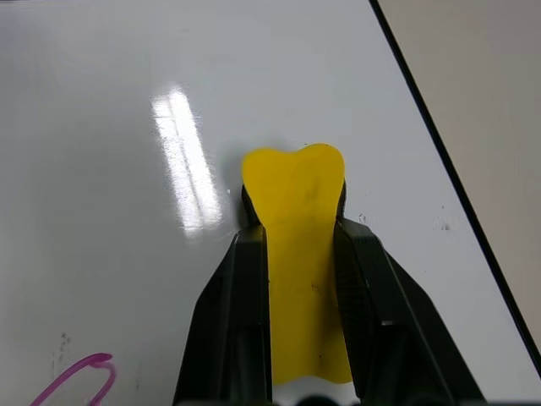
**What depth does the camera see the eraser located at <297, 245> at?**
95mm

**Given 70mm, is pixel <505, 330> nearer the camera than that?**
no

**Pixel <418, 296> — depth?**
68mm

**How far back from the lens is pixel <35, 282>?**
96mm

